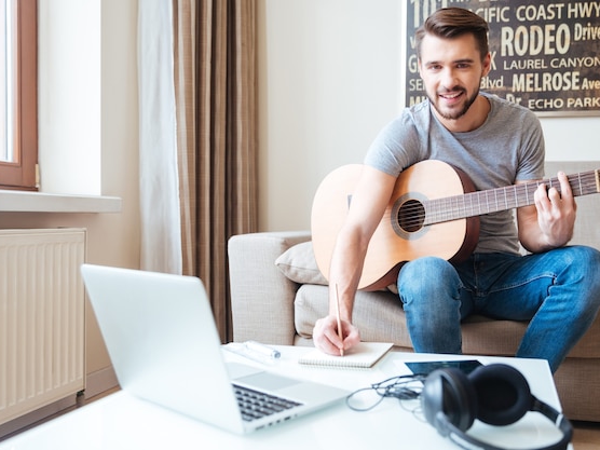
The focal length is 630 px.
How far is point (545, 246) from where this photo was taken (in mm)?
1572

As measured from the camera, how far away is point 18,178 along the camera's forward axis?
6.87ft

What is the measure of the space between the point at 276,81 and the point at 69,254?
142 centimetres

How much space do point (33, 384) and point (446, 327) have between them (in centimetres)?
113

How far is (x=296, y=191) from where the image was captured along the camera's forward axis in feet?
9.56

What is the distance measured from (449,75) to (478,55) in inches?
3.9

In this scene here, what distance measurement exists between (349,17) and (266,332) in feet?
5.13

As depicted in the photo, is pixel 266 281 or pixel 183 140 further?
pixel 183 140

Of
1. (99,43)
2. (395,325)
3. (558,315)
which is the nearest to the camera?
(558,315)

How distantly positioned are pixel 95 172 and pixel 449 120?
4.01 feet

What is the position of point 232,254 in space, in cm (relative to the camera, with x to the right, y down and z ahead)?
(-22, 9, 202)

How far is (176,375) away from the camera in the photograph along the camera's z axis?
770 mm

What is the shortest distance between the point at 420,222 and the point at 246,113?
4.22ft

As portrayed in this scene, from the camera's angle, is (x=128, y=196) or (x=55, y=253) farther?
(x=128, y=196)

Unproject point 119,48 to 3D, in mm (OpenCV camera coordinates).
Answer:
(-658, -644, 2303)

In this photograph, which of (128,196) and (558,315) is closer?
(558,315)

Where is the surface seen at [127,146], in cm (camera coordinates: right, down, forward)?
(-64, -29, 235)

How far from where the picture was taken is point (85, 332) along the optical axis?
205 centimetres

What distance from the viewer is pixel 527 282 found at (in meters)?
1.55

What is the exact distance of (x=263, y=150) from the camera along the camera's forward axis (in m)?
2.95

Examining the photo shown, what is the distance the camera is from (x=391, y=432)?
726 mm

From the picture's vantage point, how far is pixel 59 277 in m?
1.83

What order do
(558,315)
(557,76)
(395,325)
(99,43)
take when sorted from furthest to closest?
(557,76), (99,43), (395,325), (558,315)
